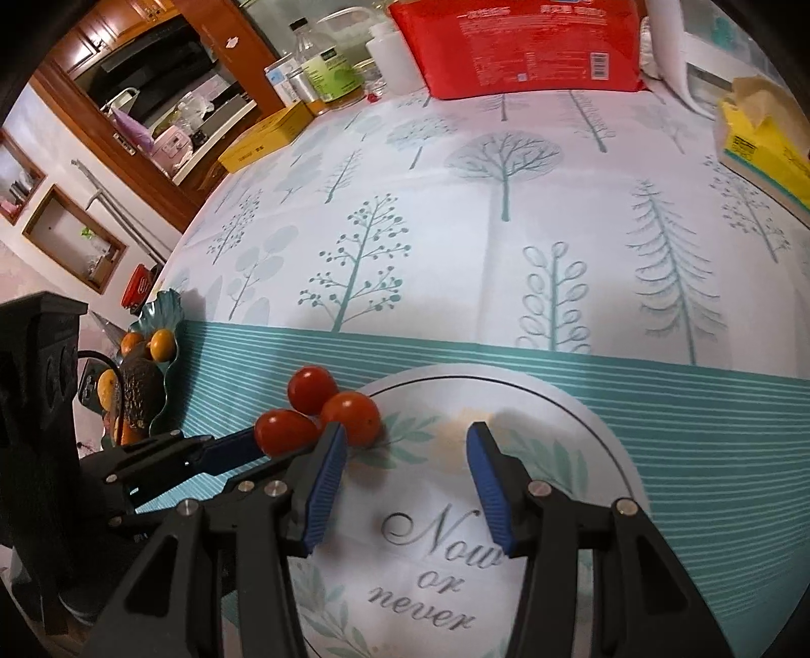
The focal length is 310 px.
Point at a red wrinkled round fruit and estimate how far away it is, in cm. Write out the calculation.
Pixel: (353, 410)
Opposite edges: (331, 398), (377, 436)
Size in the image = √((377 − 331)² + (436 − 398)²) = 60 px
Real size ≈ 2.8 cm
Distance = focal length × real size ÷ size in the image = 310 × 2.8 ÷ 60 = 14.5 cm
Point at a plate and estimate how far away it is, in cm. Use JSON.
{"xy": [409, 574], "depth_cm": 11.7}
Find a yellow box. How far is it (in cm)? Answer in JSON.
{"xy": [282, 126], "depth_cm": 38.2}
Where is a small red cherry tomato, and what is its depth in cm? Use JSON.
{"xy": [279, 430], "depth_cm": 13.7}
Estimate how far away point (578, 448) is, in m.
0.115
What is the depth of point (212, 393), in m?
0.214
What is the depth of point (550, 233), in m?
0.163
